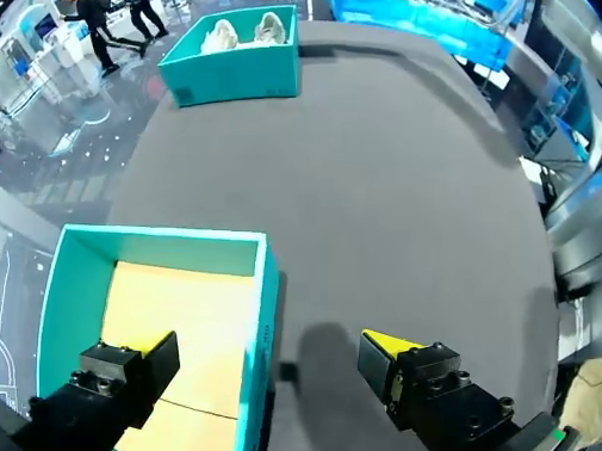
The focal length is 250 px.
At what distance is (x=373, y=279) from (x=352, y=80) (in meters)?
0.50

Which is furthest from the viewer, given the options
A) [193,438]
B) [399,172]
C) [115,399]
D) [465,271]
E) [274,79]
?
[274,79]

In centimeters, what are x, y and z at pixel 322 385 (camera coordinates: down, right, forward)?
(21.1, 3.3, 28.6)

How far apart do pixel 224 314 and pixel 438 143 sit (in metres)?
0.53

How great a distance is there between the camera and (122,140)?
0.50 m

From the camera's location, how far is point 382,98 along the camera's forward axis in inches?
21.00

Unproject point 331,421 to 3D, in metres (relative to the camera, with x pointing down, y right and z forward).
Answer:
(0.261, 0.048, 0.262)

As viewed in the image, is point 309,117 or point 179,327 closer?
point 179,327

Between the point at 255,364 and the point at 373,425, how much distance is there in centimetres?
22.1

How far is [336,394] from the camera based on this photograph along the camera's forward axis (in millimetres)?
281

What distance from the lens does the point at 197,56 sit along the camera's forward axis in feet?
1.34

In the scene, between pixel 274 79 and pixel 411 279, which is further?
pixel 274 79

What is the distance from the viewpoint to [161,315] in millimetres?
316

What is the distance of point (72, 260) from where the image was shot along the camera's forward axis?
24.2cm

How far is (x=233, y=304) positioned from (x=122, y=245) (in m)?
0.17

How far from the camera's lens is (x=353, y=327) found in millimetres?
321

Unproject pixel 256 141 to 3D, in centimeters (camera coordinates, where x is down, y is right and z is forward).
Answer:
(-16.5, -8.3, 46.9)

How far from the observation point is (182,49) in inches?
19.12

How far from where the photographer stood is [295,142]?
464 millimetres

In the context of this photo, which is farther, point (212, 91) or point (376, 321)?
point (212, 91)

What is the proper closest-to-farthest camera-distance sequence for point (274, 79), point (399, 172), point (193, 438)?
point (193, 438) → point (399, 172) → point (274, 79)

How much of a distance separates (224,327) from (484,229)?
476 mm

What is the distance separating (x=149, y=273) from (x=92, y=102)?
831mm
